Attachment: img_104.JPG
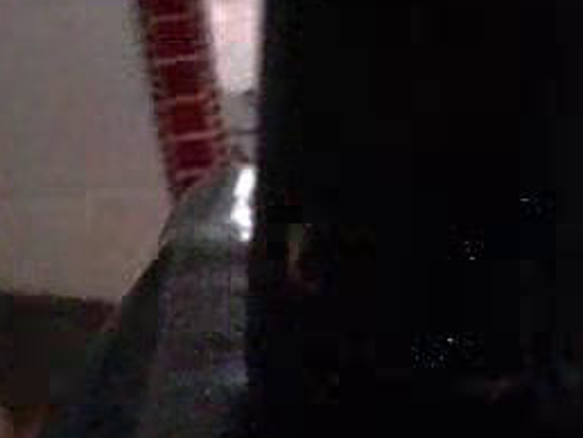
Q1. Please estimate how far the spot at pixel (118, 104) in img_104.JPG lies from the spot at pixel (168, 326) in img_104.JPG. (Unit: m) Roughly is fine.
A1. ~0.95 m.

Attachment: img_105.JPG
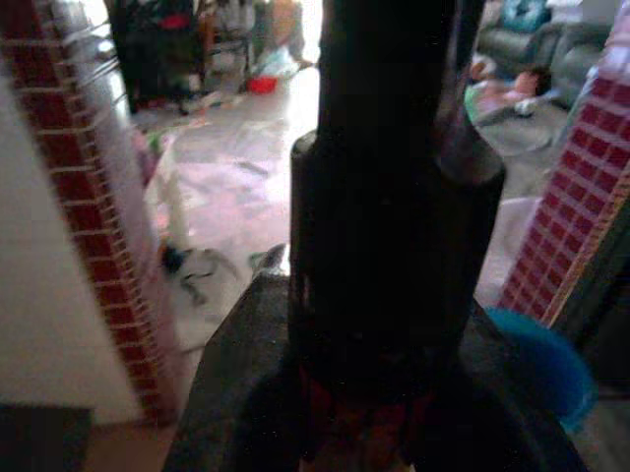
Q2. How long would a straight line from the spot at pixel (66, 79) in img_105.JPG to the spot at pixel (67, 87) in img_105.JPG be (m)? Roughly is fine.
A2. ~0.01 m.

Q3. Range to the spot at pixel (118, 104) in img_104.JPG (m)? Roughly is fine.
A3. ~1.00 m.

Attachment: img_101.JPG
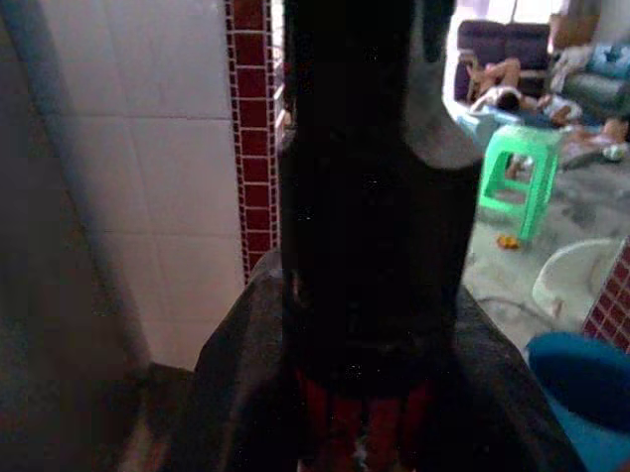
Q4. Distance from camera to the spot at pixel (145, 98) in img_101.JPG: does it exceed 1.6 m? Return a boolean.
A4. False

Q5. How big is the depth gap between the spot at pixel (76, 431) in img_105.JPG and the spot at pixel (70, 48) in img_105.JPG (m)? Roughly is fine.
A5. ~0.36 m.

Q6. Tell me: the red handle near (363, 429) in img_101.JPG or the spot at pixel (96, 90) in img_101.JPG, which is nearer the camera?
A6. The red handle near (363, 429) in img_101.JPG.

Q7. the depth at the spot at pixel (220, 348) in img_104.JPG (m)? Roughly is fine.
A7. ~0.07 m.

